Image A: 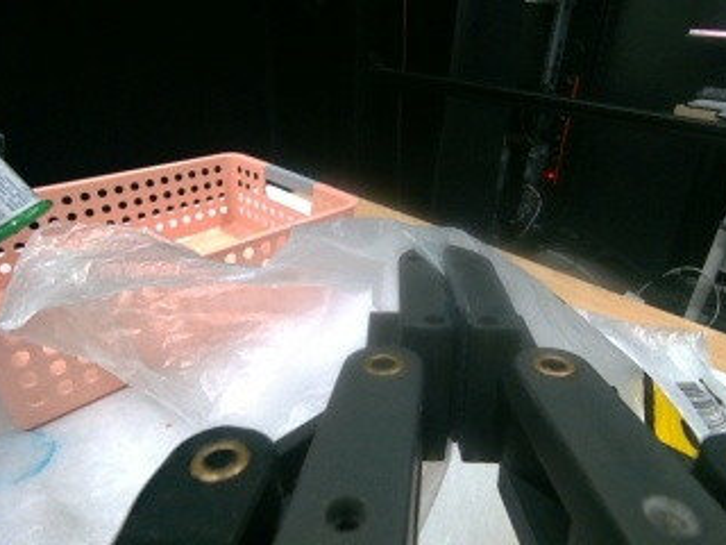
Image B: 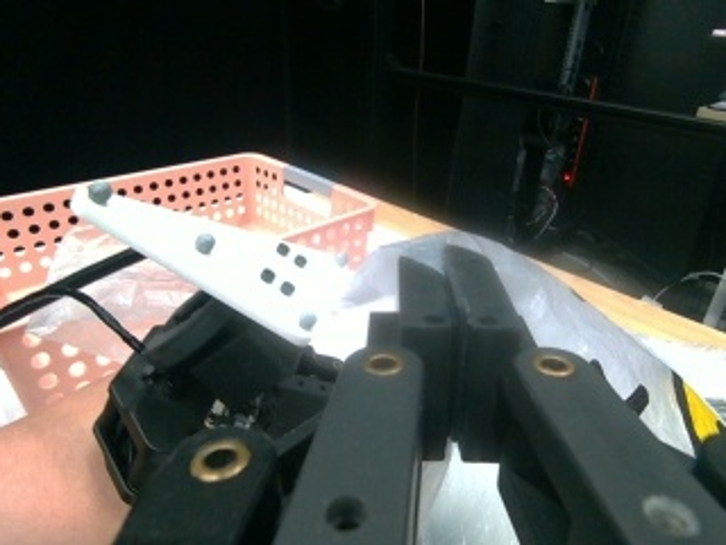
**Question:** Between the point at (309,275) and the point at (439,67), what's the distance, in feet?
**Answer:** 4.5 feet

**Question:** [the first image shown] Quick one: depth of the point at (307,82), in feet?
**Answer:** 4.8 feet

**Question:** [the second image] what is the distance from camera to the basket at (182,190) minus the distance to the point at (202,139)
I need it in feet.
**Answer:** -2.5 feet

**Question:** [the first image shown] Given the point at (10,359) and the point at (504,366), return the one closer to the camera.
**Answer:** the point at (504,366)

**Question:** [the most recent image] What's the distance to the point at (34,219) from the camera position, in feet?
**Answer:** 1.4 feet

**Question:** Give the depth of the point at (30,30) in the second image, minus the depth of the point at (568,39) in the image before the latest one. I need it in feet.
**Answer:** -2.8 feet

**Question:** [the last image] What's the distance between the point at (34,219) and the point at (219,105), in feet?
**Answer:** 3.0 feet

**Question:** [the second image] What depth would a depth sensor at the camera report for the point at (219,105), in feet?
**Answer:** 4.2 feet

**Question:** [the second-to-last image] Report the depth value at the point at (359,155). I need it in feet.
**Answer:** 5.3 feet

